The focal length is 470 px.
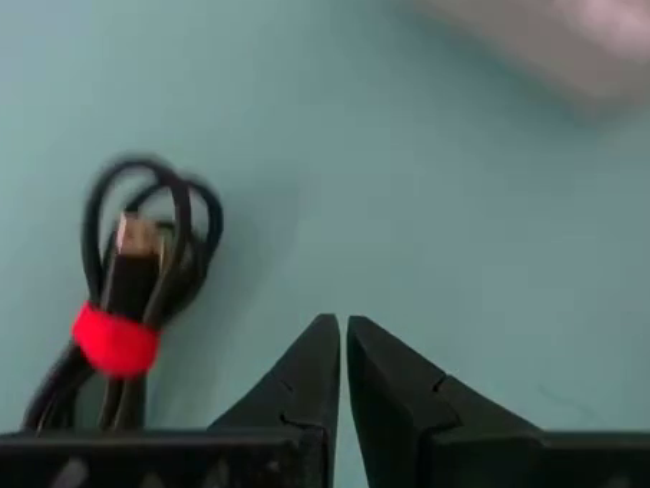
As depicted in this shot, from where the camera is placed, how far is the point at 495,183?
192 millimetres

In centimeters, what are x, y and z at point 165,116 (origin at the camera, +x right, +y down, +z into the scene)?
(-6.5, -5.2, 18.7)

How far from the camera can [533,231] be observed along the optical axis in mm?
194

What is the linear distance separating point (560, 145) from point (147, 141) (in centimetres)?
16.8

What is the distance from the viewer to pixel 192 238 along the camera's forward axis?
0.171 m

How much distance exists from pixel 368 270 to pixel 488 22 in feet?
0.364

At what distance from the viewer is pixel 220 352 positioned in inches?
7.48

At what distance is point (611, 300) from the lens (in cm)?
19.6

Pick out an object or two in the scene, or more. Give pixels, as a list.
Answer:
- red-and-black cable [134,306]

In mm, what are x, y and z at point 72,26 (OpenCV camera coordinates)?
(-103, -89, 185)

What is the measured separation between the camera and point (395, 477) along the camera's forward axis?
72 mm

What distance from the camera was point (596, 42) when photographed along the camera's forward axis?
194 mm

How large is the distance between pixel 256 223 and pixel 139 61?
0.081m

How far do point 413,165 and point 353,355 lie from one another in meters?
0.115

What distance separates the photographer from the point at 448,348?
19.4cm
